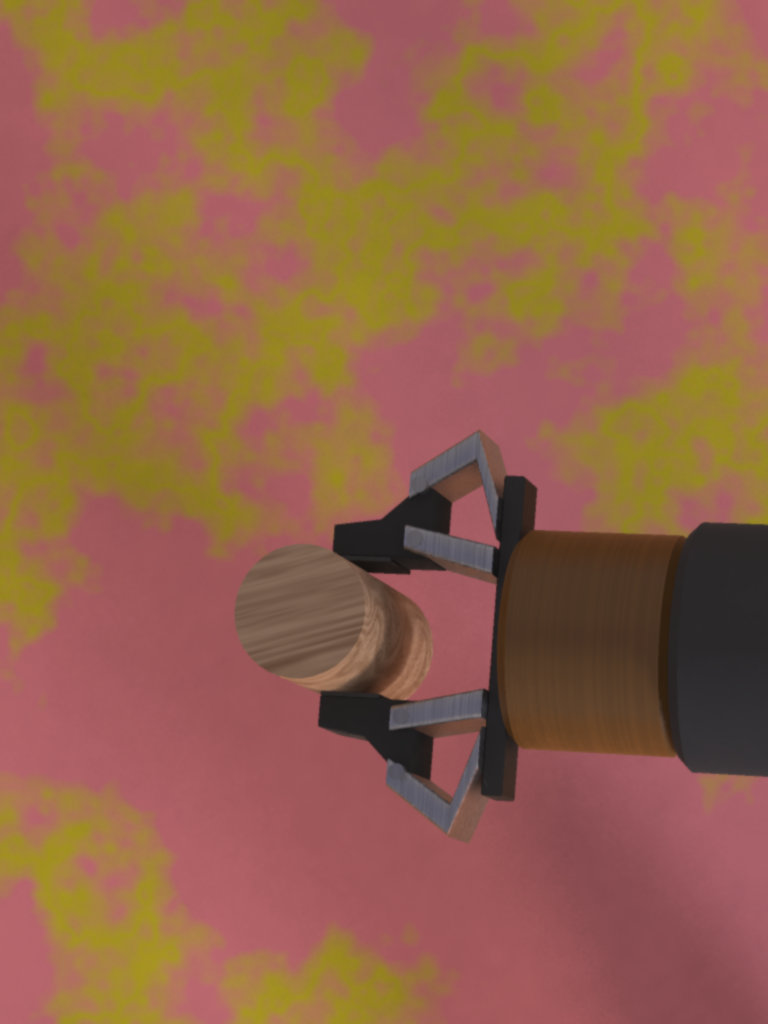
depth to the cylinder seen at [331, 625] (cm): 83.7
the spot at [580, 937] behind the spot at [650, 560] (depth) (cm): 29.4
straight-line distance the cylinder seen at [331, 625] to the spot at [580, 937] (cm): 32.6
viewer distance to the spot at [705, 528] (cm): 83.8
Euclidean distance the spot at [705, 528] to the spot at [310, 576] (cm): 10.6
